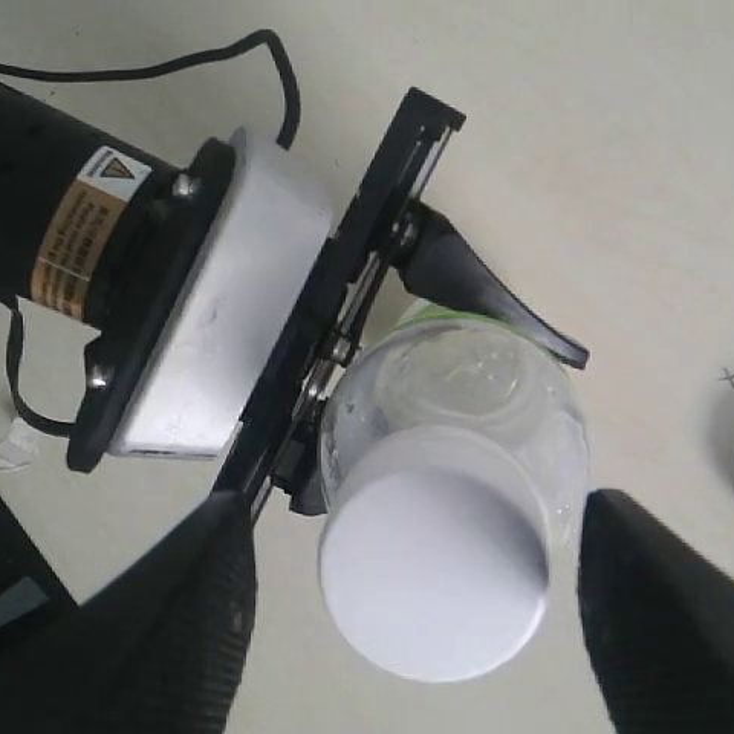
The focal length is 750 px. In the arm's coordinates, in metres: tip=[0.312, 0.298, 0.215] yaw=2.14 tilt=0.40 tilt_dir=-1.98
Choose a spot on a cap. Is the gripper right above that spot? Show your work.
Cap: pixel (431, 575)
Spot straight below the gripper: (427, 539)
Error right in the picture ≈ 0.001 m
Error up in the picture ≈ -0.006 m
Picture right, in the arm's axes = (cos(yaw), sin(yaw)) = (cos(2.14), sin(2.14)) = (-0.539, 0.842)
Picture up, in the arm's axes = (-sin(yaw), cos(yaw)) = (-0.842, -0.539)
Move = error right · picture right + error up · picture up = 0.001 · (-0.539, 0.842) + (-0.006) · (-0.842, -0.539) = (0.005, 0.004) m
Goal = tip + move = (0.312, 0.298) + (0.005, 0.004) = (0.317, 0.302) m
Length of the move = √(0.005² + 0.004²) = 0.006 m
Lined up (within 0.02 m)? 0.006 < 0.02, so yes
